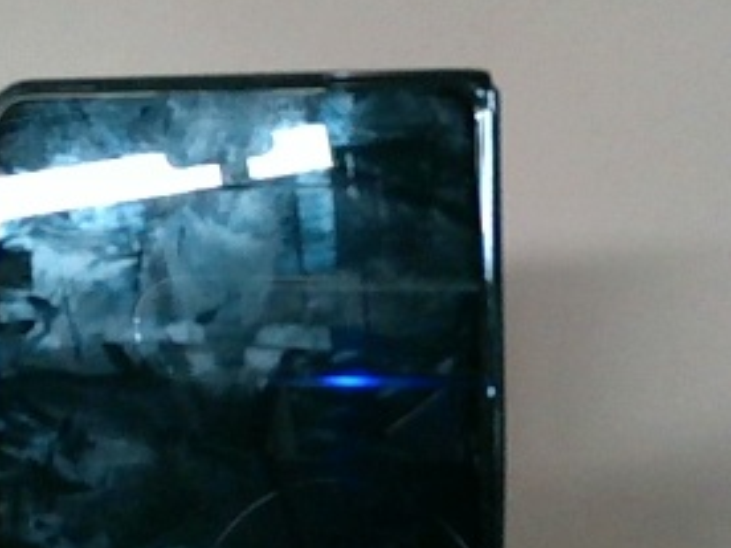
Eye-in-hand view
Question: Estimate how far the point at (234,493) lies from point (186,38) in the physical scene. Report lengths in metres.
Answer: About 0.180 meters

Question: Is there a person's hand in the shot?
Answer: No, there's no hand visible.

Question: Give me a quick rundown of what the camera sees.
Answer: A dark, glossy panel with a black edge fills the left and lower part of the view, covered in smudges and bright white reflections. A blue glow shows on its surface, along with faint curved lines. Behind it is a plain beige-grey background with a soft shadow on the right.

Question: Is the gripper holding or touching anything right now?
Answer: No gripper fingers are visible in this view, so I can't see it holding or touching anything.

Question: What is the distance between point (295,406) and point (440,109), measured point to point, in metres?
Answer: About 0.046 meters

